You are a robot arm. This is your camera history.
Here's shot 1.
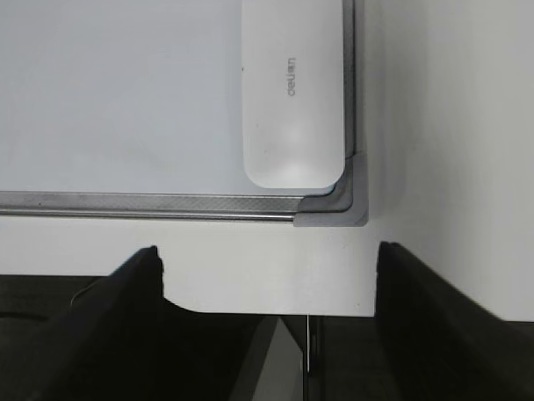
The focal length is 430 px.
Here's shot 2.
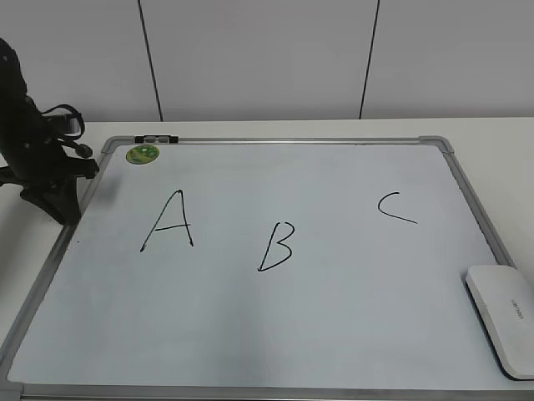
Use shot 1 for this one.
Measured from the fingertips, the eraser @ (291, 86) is 18.6 cm away.
